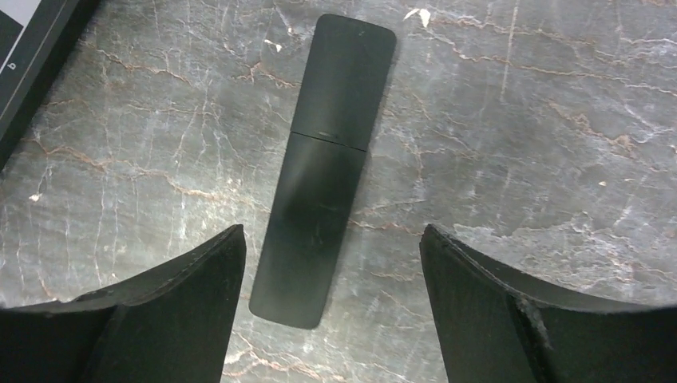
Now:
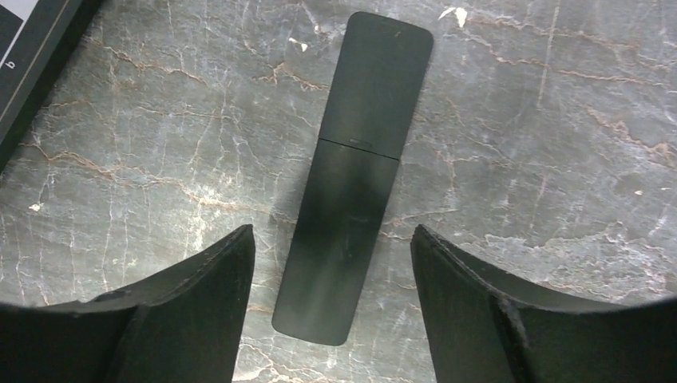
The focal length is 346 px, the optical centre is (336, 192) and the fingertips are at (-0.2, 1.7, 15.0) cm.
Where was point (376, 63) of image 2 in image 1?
[343, 61]
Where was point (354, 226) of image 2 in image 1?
[325, 215]
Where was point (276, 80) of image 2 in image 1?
[253, 78]
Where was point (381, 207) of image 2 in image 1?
[351, 197]
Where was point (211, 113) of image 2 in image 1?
[194, 110]
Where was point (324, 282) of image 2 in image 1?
[299, 269]
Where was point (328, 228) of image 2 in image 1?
[301, 217]
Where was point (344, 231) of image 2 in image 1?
[316, 220]
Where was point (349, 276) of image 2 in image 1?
[322, 263]
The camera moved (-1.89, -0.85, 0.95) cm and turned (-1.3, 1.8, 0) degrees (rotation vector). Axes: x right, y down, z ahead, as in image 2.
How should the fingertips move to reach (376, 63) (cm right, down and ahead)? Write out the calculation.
Match in image 1: (343, 61)
Lens distortion: small
Corrected for the turn = (343, 61) rotated by (1.3, -1.8, 0) degrees = (332, 52)
Parallax in x = 332 - 376 = -44 px
Pixels from centre = 332 - 336 = -4 px
Depth = (focal length * move right - pixels from centre * move ahead) / parallax = (346 * (-1.89) - (-4) * 0.95) / (-44) = (-653.94 - (-3.8)) / (-44) = -650.14 / (-44) = 14.8 cm
Right of the camera = (x - centre x) * depth / focal length = (376 - 336) * 14.8 / 346 = 1.7 cm
Down from the camera = (y - centre y) * depth / focal length = (63 - 192) * 14.8 / 346 = -5.5 cm
From the fingertips = (right, down, depth) - fingertips = (1.7, -5.5, 14.8) - (-0.2, 1.7, 15.0) = (1.9, -7.2, -0.2) cm
Between the fingers? no
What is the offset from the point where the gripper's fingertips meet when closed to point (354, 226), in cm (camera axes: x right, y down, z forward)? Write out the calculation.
Match in image 1: (325, 215)
Lens distortion: small
Corrected for the turn = (325, 215) rotated by (1.3, -1.8, 0) degrees = (314, 207)
Parallax in x = 314 - 354 = -40 px
Pixels from centre = 314 - 336 = -22 px
Depth = (focal length * move right - pixels from centre * move ahead) / parallax = (346 * (-1.89) - (-22) * 0.95) / (-40) = (-653.94 - (-20.9)) / (-40) = -633.04 / (-40) = 15.8 cm
Right of the camera = (x - centre x) * depth / focal length = (354 - 336) * 15.8 / 346 = 0.8 cm
Down from the camera = (y - centre y) * depth / focal length = (226 - 192) * 15.8 / 346 = 1.6 cm
From the fingertips = (right, down, depth) - fingertips = (0.8, 1.6, 15.8) - (-0.2, 1.7, 15.0) = (1.0, -0.1, 0.8) cm
Between the fingers? maybe
